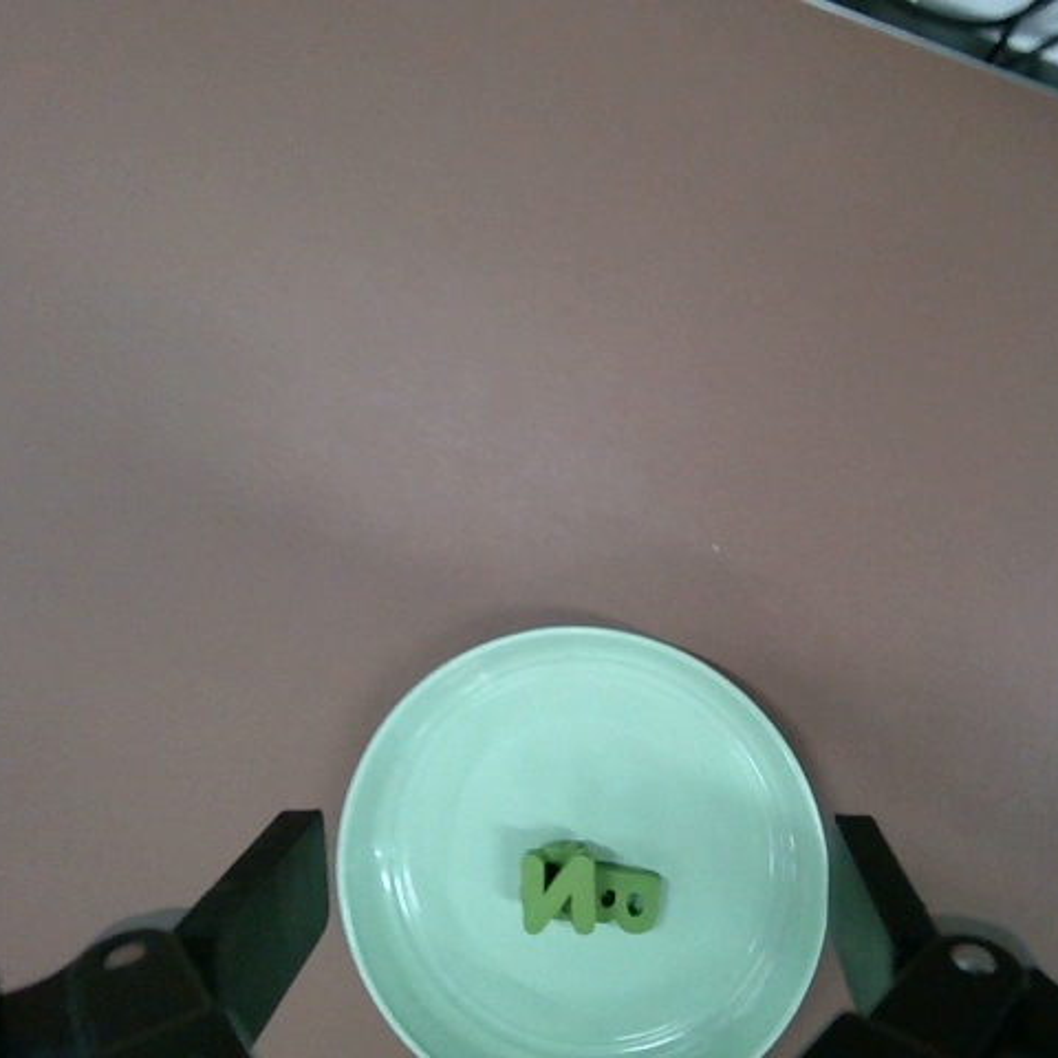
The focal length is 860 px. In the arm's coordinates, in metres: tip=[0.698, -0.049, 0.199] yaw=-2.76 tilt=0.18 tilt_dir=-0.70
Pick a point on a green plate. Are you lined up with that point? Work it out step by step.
Green plate: at (596, 737)
Where the gripper would land: (649, 718)
Offset right in the image ≈ -0.023 m
Offset up in the image ≈ -0.008 m
Image right, in the arm's axes = (cos(yaw), sin(yaw)) = (cos(-2.76), sin(-2.76)) = (-0.928, -0.372)
Image up, in the arm's axes = (-sin(yaw), cos(yaw)) = (0.372, -0.928)
Move = offset right × image right + offset up × image up = -0.023 × (-0.928, -0.372) + (-0.008) × (0.372, -0.928) = (0.018, 0.016) m
New position = tip + move = (0.698, -0.049) + (0.018, 0.016) = (0.716, -0.033) m
Distance to move = √(0.018² + 0.016²) = 0.024 m
Lined up (within 0.02 m)? 0.024 ≥ 0.02, so no
